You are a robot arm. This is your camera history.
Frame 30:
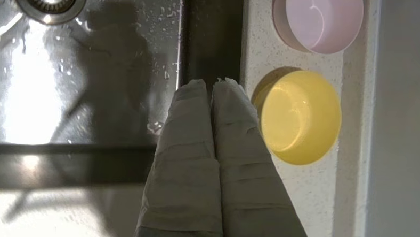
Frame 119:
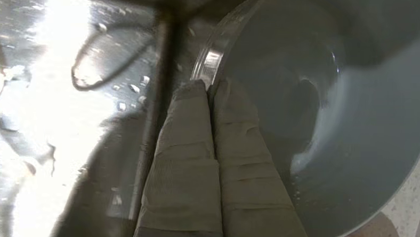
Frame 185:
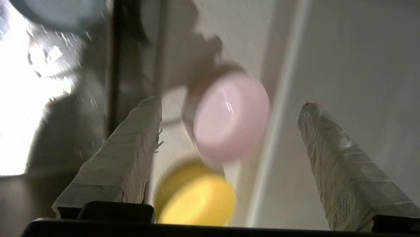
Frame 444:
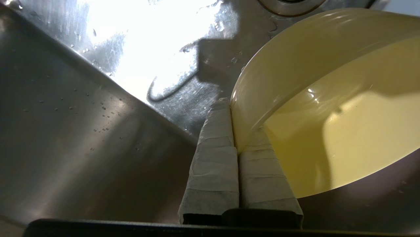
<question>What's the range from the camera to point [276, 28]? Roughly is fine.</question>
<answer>11 inches</answer>
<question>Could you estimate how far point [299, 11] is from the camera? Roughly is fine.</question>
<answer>10 inches</answer>
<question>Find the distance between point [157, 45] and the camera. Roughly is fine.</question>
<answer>11 inches</answer>
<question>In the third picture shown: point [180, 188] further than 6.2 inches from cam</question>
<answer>yes</answer>
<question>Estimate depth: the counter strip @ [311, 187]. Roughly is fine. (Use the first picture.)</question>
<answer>19 inches</answer>
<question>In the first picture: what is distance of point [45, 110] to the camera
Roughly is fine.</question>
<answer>22 inches</answer>
